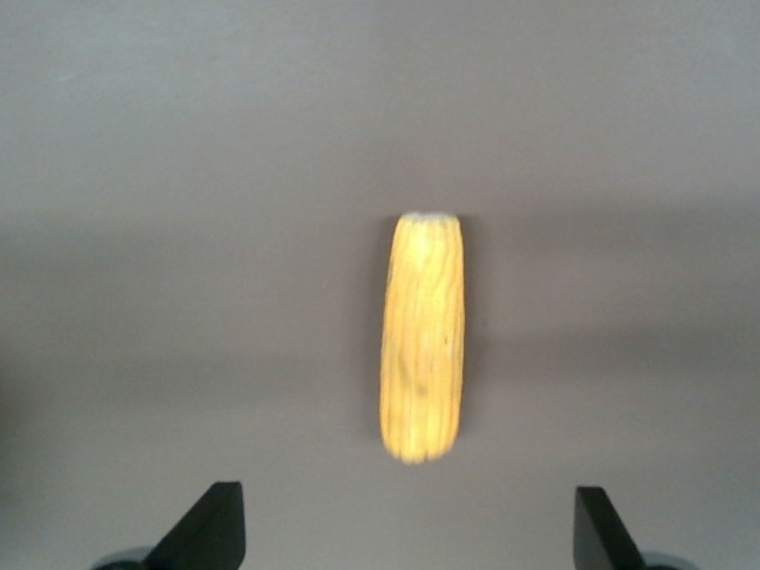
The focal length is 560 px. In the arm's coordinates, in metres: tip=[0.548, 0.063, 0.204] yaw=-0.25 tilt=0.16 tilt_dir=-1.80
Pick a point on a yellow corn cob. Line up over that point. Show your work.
Yellow corn cob: at (423, 317)
Spot straight below the gripper: (428, 323)
Offset right in the image ≈ -0.003 m
Offset up in the image ≈ 0.003 m
Image right, in the arm's axes = (cos(yaw), sin(yaw)) = (cos(-0.25), sin(-0.25)) = (0.969, -0.247)
Image up, in the arm's axes = (-sin(yaw), cos(yaw)) = (0.247, 0.969)
Move = offset right × image right + offset up × image up = -0.003 × (0.969, -0.247) + 0.003 × (0.247, 0.969) = (-0.002, 0.004) m
New position = tip + move = (0.548, 0.063) + (-0.002, 0.004) = (0.546, 0.067) m
Distance to move = √((-0.002)² + 0.004²) = 0.004 m
Lined up before the move (within 0.02 m)? 0.004 < 0.02, so yes
